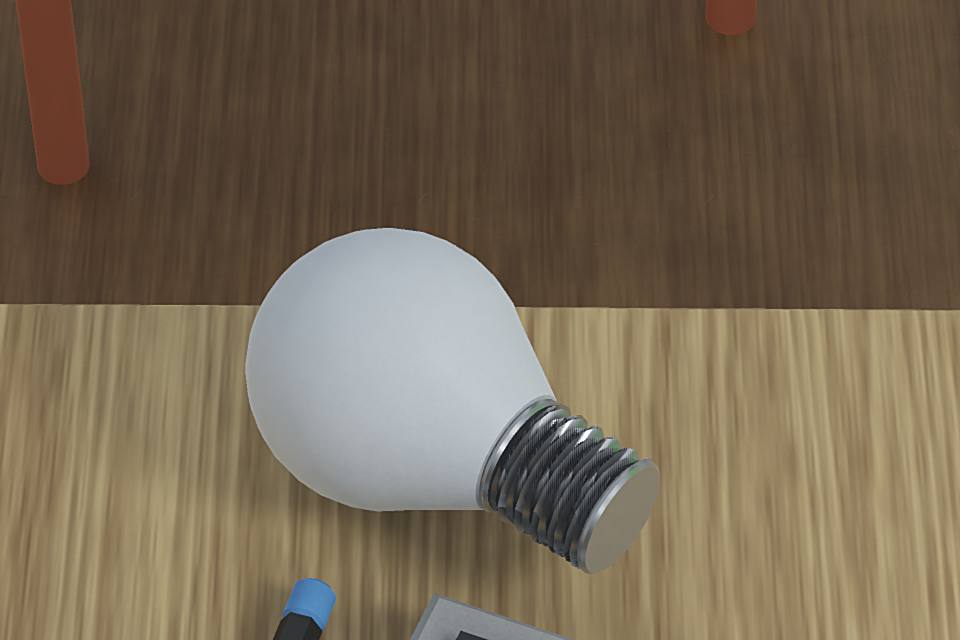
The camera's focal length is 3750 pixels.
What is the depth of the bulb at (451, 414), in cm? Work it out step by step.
Real size ≈ 4.8 cm
Edges: (347, 504), (531, 346)
Apparent size = √((531 − 347)² + (504 − 346)²) = 243 px
Distance = focal length × real size / apparent size = 3750 × 4.8 / 243 = 74.1 cm
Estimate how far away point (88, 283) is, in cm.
196.3
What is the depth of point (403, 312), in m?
0.72
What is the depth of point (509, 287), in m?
1.96
